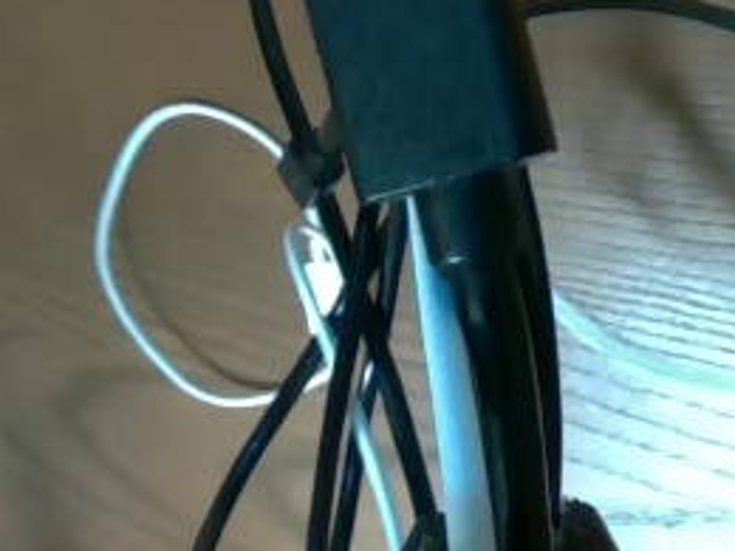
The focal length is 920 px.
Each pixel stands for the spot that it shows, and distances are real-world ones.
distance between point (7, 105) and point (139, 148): 7.6 centimetres.
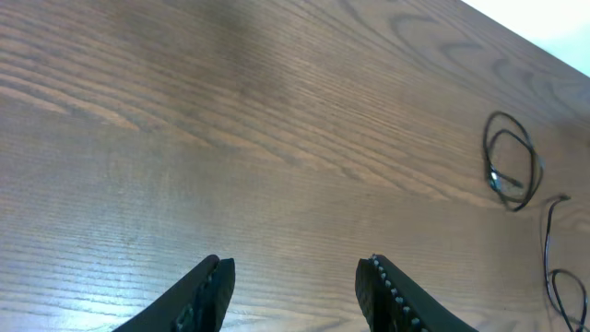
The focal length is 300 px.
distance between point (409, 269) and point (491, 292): 18.8 centimetres.
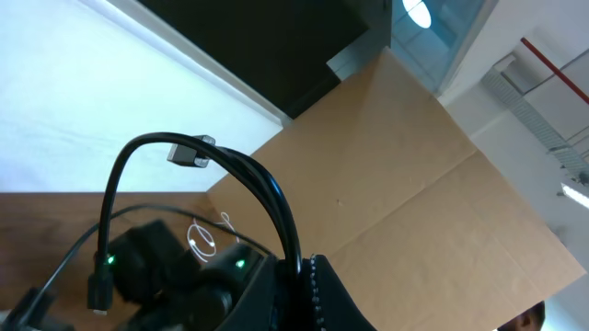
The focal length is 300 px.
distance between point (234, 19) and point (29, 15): 32.8 centimetres.
